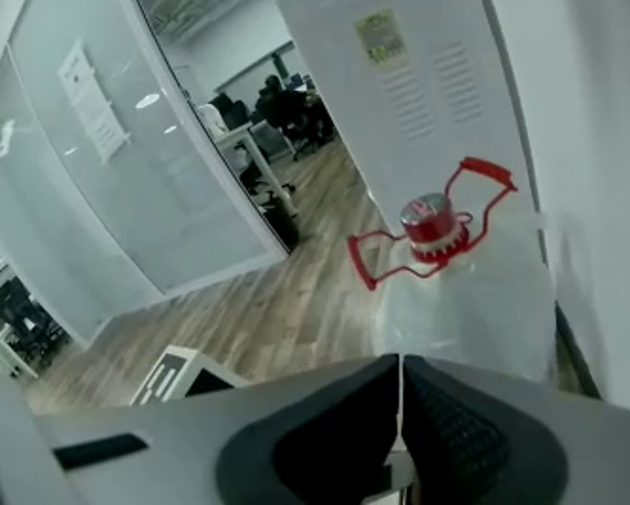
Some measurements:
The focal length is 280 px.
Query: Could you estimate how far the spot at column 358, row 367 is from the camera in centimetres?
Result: 10.1
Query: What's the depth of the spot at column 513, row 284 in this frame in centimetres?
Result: 26.7
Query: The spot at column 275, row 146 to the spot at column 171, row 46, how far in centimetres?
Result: 224.0
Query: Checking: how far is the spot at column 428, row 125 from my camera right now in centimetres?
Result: 38.3
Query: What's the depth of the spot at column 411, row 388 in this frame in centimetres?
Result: 9.6
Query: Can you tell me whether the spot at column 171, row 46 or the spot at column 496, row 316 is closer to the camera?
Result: spot at column 496, row 316
